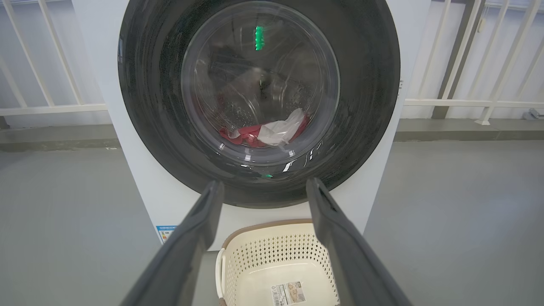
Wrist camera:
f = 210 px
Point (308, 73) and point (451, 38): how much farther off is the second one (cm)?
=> approximately 72 cm
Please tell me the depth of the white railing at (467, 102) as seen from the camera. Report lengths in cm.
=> approximately 123 cm
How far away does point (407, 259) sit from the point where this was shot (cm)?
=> approximately 57 cm
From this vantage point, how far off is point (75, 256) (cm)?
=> approximately 59 cm
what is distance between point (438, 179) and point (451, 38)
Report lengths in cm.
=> approximately 87 cm
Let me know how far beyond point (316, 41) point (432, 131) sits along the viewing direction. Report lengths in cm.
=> approximately 86 cm
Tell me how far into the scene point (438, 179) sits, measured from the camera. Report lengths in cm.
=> approximately 90 cm
